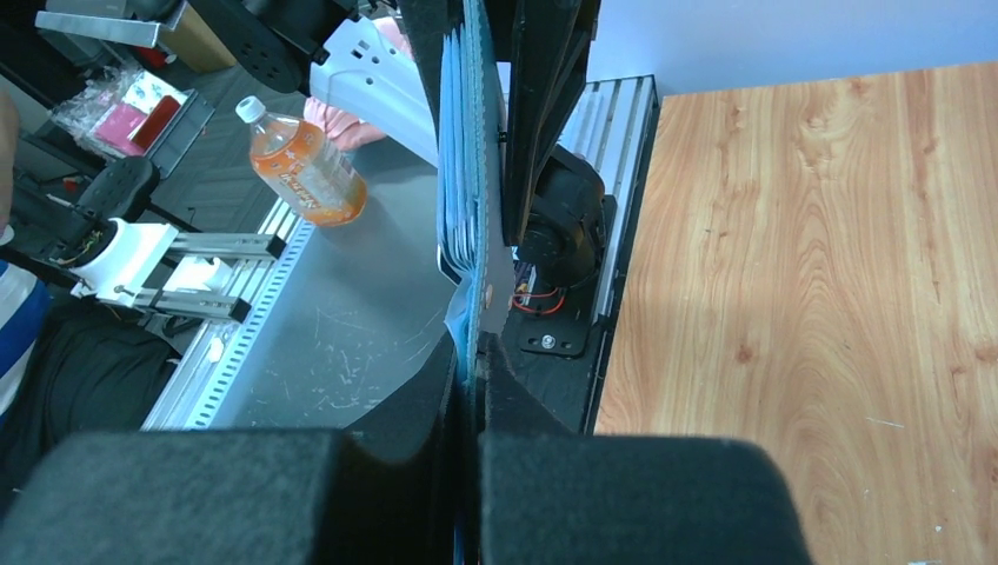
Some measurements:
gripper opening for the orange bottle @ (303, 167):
100 mm
